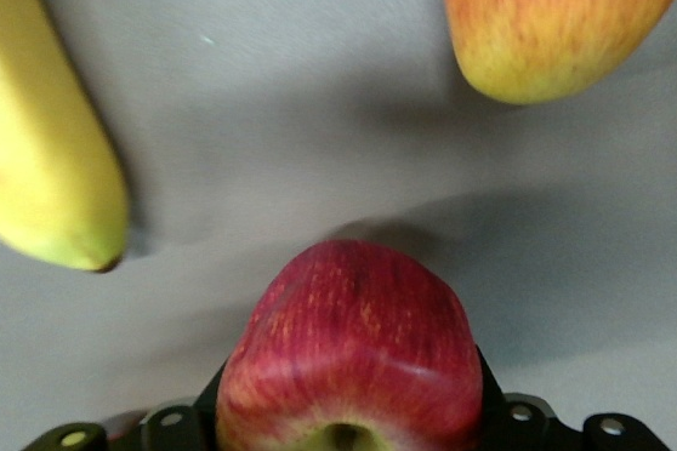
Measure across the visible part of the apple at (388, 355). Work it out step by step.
Real size ~ 5.9 cm
Edge pixels: (231, 355), (477, 355)
Apparent size = 477 - 231 = 246 px
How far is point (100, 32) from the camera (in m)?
0.14
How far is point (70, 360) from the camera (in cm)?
19.0
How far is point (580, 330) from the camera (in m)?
0.17
